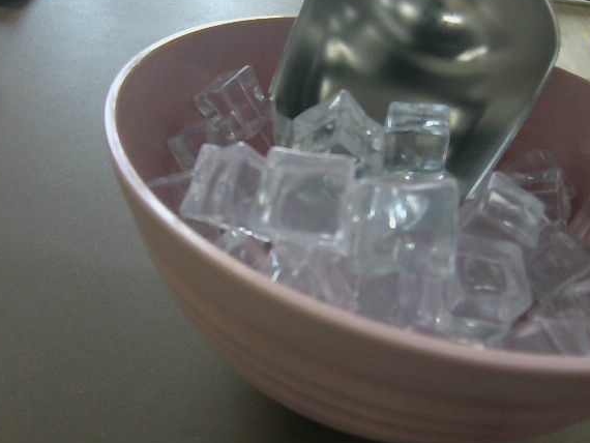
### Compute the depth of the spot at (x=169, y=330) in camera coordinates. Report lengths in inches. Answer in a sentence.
The depth at the spot at (x=169, y=330) is 8.3 inches.

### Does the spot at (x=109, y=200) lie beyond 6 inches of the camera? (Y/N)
Y

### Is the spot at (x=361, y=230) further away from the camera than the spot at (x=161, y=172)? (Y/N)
N

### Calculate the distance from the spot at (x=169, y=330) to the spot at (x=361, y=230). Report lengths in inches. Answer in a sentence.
The spot at (x=361, y=230) lies at a distance from the spot at (x=169, y=330) of about 4.3 inches.

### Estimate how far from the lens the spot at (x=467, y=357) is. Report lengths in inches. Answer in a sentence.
The estimated depth of the spot at (x=467, y=357) from the camera is 3.4 inches.

